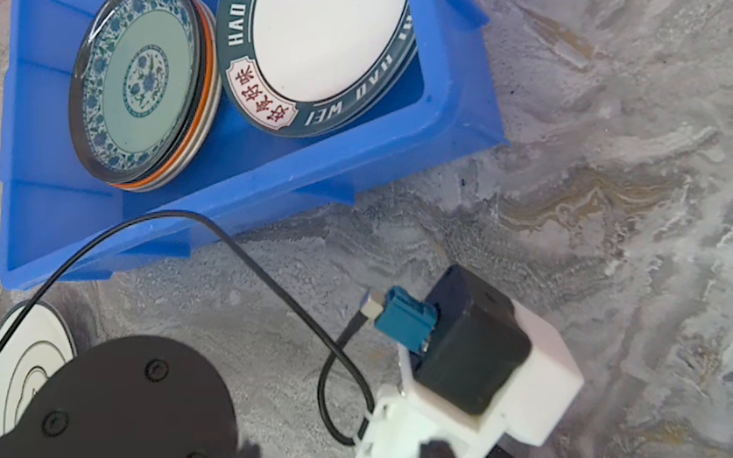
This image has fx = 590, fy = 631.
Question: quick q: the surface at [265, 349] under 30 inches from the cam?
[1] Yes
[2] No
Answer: [1]

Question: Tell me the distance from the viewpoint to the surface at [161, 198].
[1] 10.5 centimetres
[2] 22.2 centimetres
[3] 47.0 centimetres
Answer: [3]

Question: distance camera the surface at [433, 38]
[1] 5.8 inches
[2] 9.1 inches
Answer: [2]

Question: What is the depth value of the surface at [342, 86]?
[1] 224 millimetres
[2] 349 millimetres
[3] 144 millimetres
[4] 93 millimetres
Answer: [2]

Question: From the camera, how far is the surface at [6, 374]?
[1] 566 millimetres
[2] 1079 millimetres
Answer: [1]

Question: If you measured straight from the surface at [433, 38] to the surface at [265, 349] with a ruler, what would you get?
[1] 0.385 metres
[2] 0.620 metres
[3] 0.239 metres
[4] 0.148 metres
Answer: [3]

